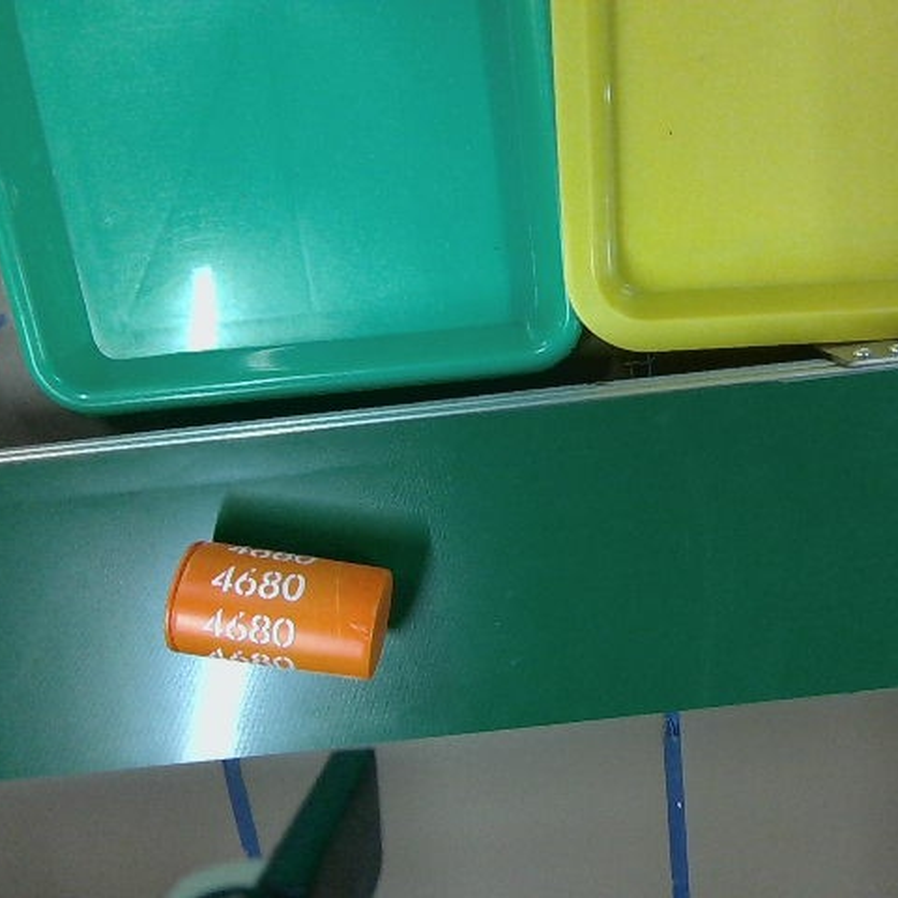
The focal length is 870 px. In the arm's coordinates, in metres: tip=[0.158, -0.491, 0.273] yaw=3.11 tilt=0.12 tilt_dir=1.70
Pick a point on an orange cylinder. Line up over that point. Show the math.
Orange cylinder: at (259, 607)
Going straight down, the gripper lands at: (592, 476)
Gap right in the image: about -0.135 m
Gap up in the image: about -0.044 m
Image right, in the arm's axes = (cos(yaw), sin(yaw)) = (cos(3.11), sin(3.11)) = (-1.000, 0.032)
Image up, in the arm's axes = (-sin(yaw), cos(yaw)) = (-0.032, -1.000)
Move = gap right * image right + gap up * image up = -0.135 * (-1.000, 0.032) + (-0.044) * (-0.032, -1.000) = (0.136, 0.040) m
Target = tip + move = (0.158, -0.491) + (0.136, 0.040) = (0.294, -0.451) m
Length of the move = sqrt(0.136^2 + 0.040^2) = 0.142 m
Lined up before moving (within 0.02 m)? 0.142 >= 0.02, so no
